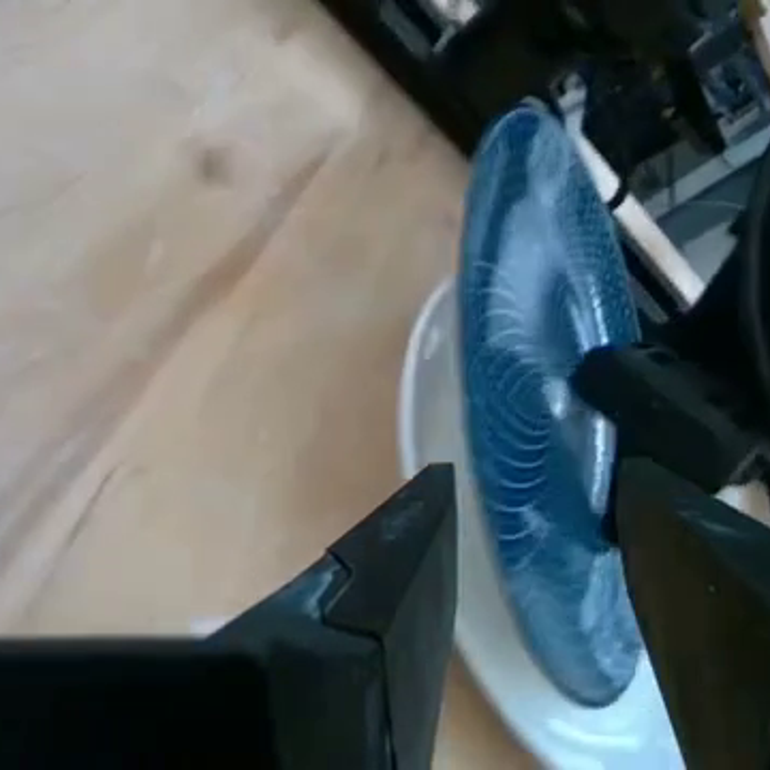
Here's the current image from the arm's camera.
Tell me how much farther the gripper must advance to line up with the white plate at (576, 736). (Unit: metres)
Approx. 0.101 metres.
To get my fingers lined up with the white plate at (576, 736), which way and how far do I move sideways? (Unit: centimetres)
About 3.1 centimetres to the right, I think.
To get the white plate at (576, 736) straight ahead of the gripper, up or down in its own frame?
Go down.
